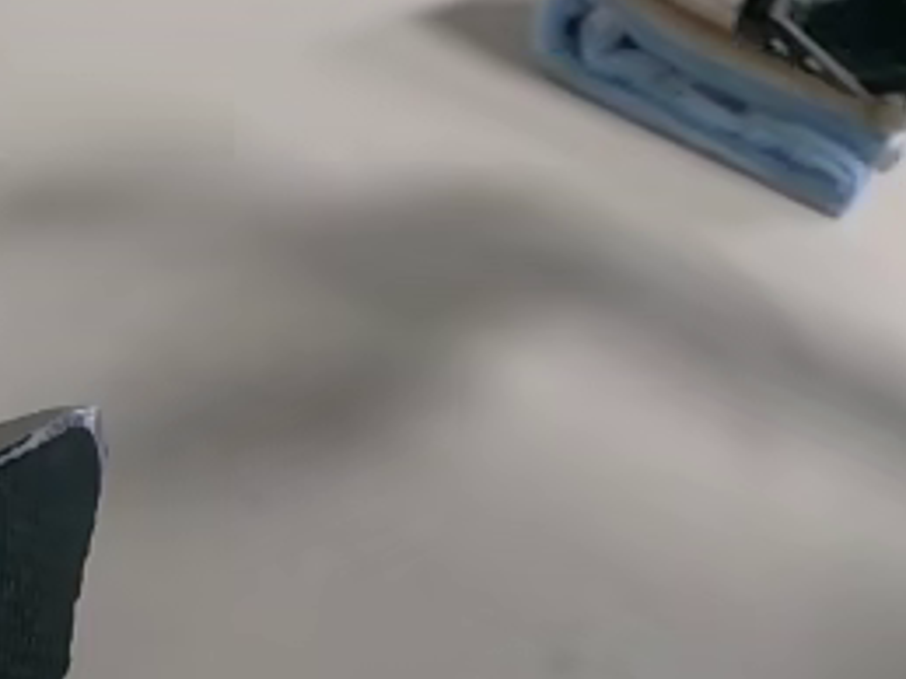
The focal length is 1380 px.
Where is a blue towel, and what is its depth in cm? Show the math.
Location: (795, 145)
Edges: (540, 8), (869, 178)
Span in the image = √((869 − 540)² + (178 − 8)²) = 370 px
Physical span ≈ 14.6 cm
Distance from the camera = focal length × physical span / span in the image = 1380 × 14.6 / 370 = 54.5 cm
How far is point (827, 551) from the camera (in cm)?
32.5
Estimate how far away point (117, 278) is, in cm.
30.7
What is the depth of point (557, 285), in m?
0.392
